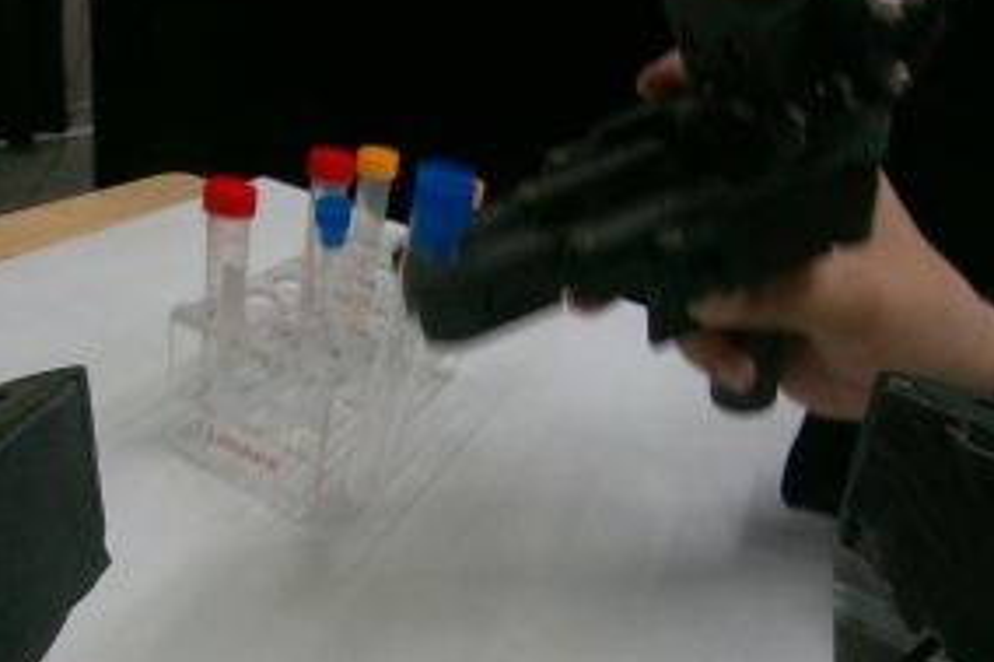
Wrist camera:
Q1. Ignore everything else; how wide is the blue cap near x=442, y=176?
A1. 1.5 centimeters.

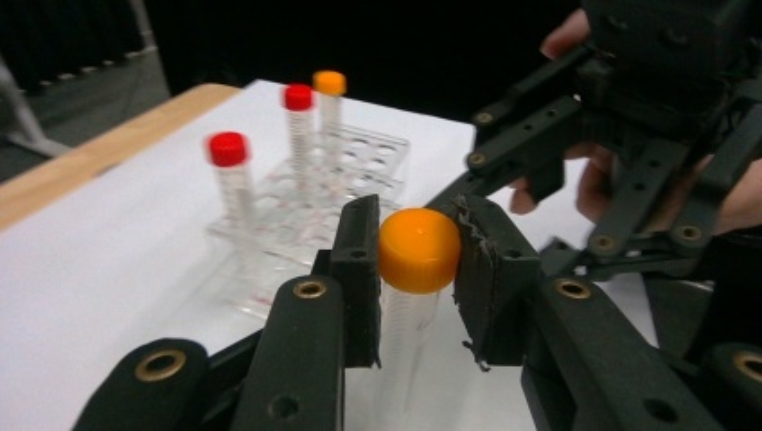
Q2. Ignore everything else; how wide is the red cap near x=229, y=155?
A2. 1.8 centimeters.

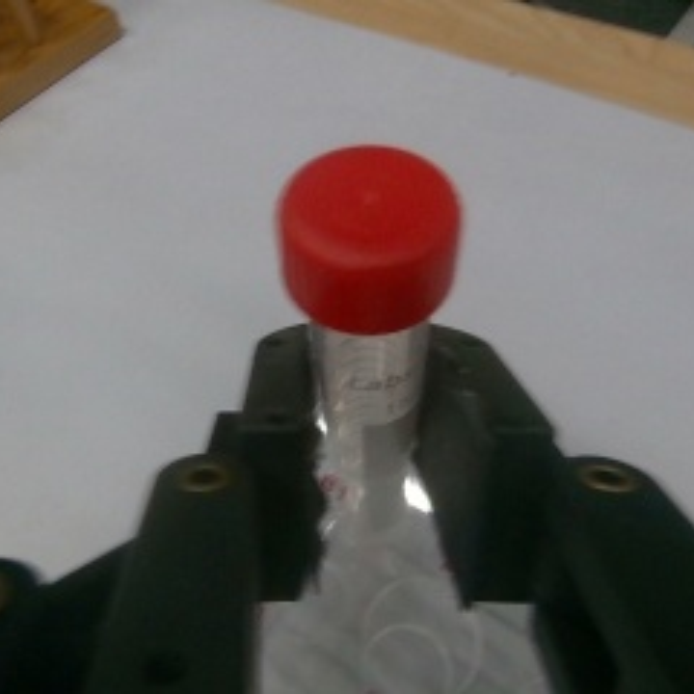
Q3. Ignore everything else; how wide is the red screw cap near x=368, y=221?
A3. 1.5 centimeters.

